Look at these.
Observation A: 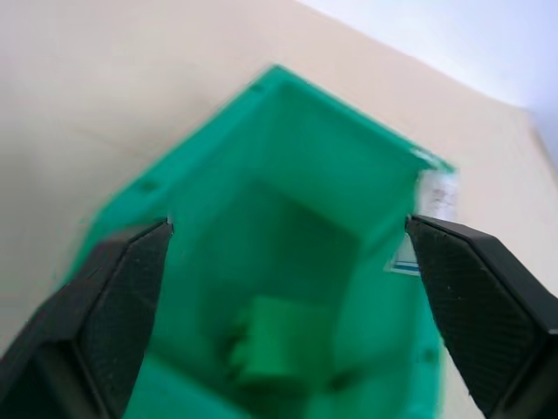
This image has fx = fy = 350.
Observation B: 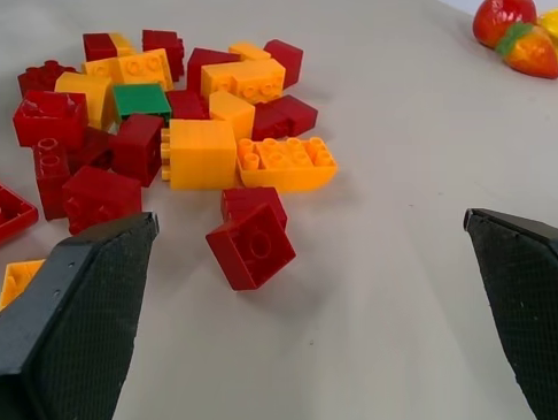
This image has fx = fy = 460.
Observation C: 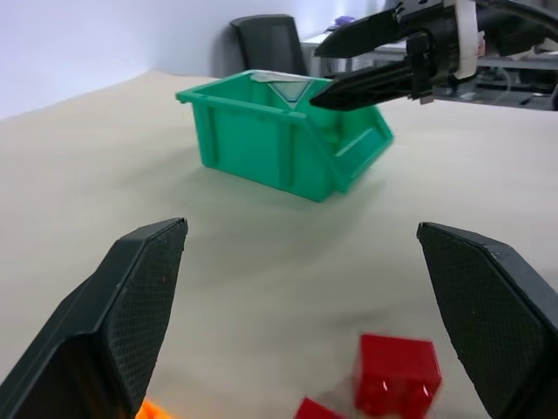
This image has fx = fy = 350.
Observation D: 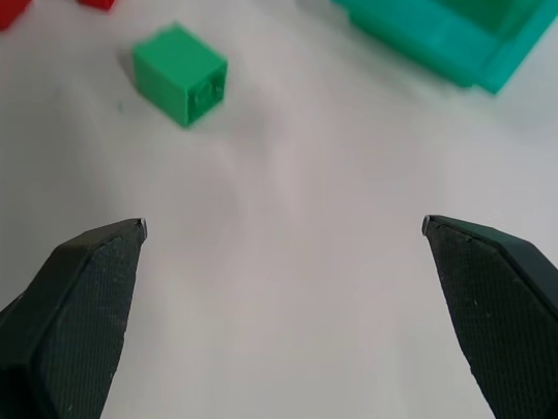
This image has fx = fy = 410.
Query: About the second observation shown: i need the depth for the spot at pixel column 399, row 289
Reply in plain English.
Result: The photo places the spot at pixel column 399, row 289 at a depth of 23.3 cm.
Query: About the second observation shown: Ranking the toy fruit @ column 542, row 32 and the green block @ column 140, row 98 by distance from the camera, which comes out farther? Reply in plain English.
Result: Between the green block @ column 140, row 98 and the toy fruit @ column 542, row 32, the one that lies farther from the camera is the toy fruit.
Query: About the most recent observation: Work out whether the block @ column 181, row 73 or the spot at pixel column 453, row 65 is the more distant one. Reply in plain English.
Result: When the block @ column 181, row 73 and the spot at pixel column 453, row 65 are compared by camera distance, the farther is the spot at pixel column 453, row 65.
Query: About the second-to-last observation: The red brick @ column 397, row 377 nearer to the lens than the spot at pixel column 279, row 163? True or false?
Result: true
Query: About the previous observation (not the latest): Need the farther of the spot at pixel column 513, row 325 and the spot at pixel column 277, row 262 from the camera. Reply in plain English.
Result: As for the spot at pixel column 513, row 325 and the spot at pixel column 277, row 262, the farther away is the spot at pixel column 277, row 262.
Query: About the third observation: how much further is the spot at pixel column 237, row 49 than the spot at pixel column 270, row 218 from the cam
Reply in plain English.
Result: Along the optical axis, the spot at pixel column 237, row 49 is offset behind the spot at pixel column 270, row 218 by 68.9 cm.
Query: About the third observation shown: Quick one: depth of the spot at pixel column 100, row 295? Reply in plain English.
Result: Looking through the camera, the spot at pixel column 100, row 295 is about 6.1 cm away.
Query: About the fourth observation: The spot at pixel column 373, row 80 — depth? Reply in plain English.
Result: The distance between the lens and the spot at pixel column 373, row 80 is 26.6 cm.
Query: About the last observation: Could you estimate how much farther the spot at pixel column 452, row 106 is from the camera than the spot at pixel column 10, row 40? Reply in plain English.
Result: How much farther the spot at pixel column 452, row 106 is than the spot at pixel column 10, row 40 from the camera: 5.1 cm.
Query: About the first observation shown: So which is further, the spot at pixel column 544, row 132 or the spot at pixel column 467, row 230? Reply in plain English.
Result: When the spot at pixel column 544, row 132 and the spot at pixel column 467, row 230 are compared by camera distance, the farther is the spot at pixel column 544, row 132.
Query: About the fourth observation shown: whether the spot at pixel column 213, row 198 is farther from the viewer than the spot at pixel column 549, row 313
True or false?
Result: true
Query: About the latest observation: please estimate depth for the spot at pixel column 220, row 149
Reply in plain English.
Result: Measured from the camera, the spot at pixel column 220, row 149 is 21.9 cm away.
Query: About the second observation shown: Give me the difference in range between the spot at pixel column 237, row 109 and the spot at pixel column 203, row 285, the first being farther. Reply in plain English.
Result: Measured from the camera, the spot at pixel column 237, row 109 sits behind the spot at pixel column 203, row 285 by 6.9 cm.
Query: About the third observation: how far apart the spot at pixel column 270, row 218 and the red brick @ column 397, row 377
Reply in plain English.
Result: Straight-line distance, the spot at pixel column 270, row 218 to the red brick @ column 397, row 377: 17.1 cm.
